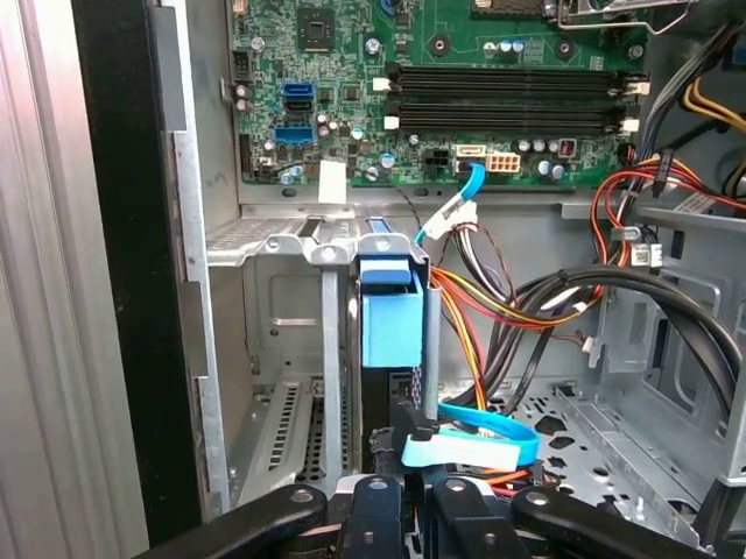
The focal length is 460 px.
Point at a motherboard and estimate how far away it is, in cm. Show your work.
Position in the image: (405, 92)
Edge pixels: (236, 94), (641, 94)
Span in pixels = 641 - 236 = 405 px
Actual span ≈ 24.4 cm
Distance from the camera = focal length · actual span / span in pixels = 460 · 24.4 / 405 = 27.7 cm
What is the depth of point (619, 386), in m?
0.315
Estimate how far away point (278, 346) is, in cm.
33.1
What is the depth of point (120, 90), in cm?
12.5
